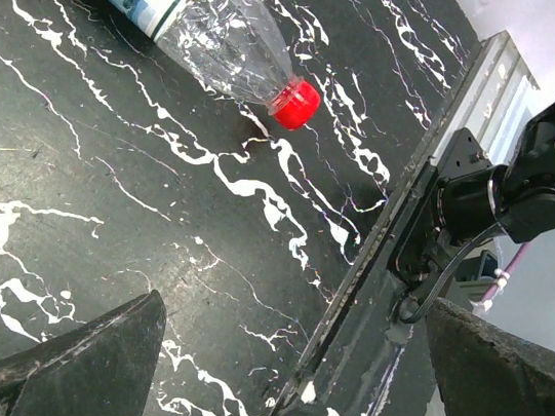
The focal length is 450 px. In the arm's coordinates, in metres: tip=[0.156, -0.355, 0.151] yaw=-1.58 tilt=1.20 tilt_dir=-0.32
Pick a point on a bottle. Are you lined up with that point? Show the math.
Bottle: pixel (217, 35)
Spot straight below the gripper: (152, 322)
Error right in the image ≈ 0.006 m
Error up in the image ≈ 0.157 m
Image right, in the arm's axes = (cos(yaw), sin(yaw)) = (cos(-1.58), sin(-1.58)) = (-0.009, -1.000)
Image up, in the arm's axes = (-sin(yaw), cos(yaw)) = (1.000, -0.009)
Move = error right · image right + error up · image up = 0.006 · (-0.009, -1.000) + 0.157 · (1.000, -0.009) = (0.157, -0.007) m
Goal = tip + move = (0.156, -0.355) + (0.157, -0.007) = (0.313, -0.362) m
Length of the move = √(0.157² + (-0.007)²) = 0.157 m
Lined up (within 0.02 m)? 0.157 ≥ 0.02, so no
